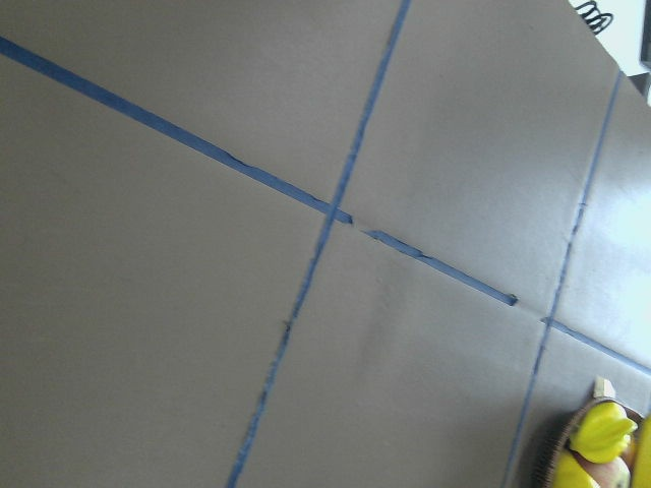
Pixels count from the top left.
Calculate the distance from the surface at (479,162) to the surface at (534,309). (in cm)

22.1 cm.

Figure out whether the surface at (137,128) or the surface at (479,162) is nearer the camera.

The surface at (137,128).

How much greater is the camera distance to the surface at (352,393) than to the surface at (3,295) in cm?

16.3 cm.

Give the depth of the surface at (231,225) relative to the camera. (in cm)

37.9 cm.

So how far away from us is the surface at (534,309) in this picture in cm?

62.4 cm.

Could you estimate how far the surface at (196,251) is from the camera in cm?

36.5 cm.

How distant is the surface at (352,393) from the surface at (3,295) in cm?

30.3 cm.

